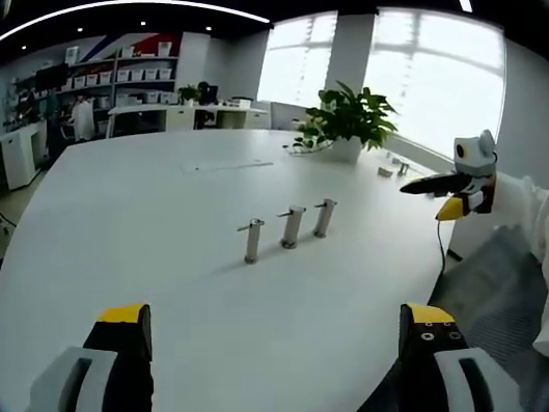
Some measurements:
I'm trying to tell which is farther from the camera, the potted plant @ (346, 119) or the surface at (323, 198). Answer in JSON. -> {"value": "potted plant @ (346, 119)"}
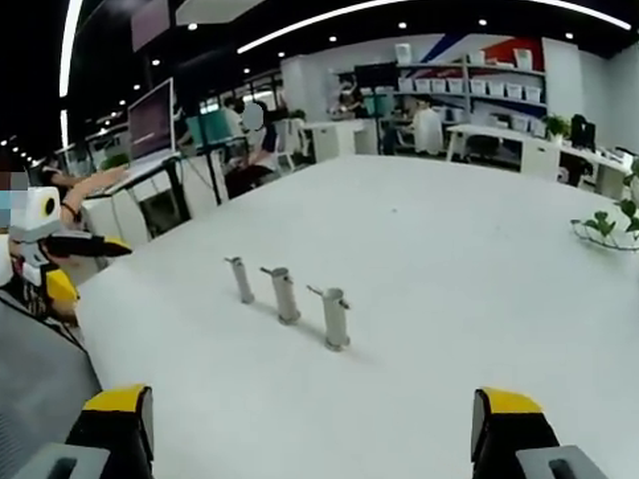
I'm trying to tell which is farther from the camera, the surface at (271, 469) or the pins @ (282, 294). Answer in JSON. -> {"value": "pins @ (282, 294)"}
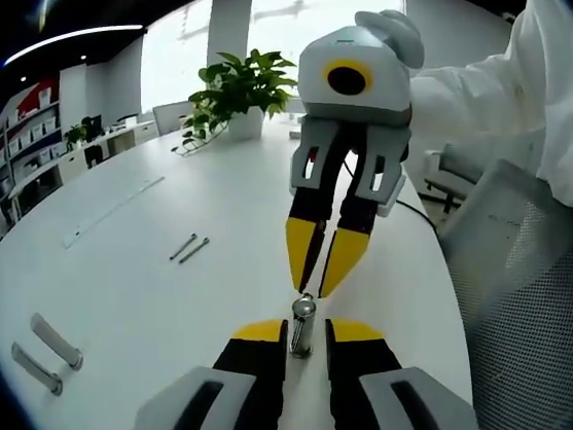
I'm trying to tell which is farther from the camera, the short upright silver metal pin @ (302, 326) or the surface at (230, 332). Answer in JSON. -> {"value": "surface at (230, 332)"}
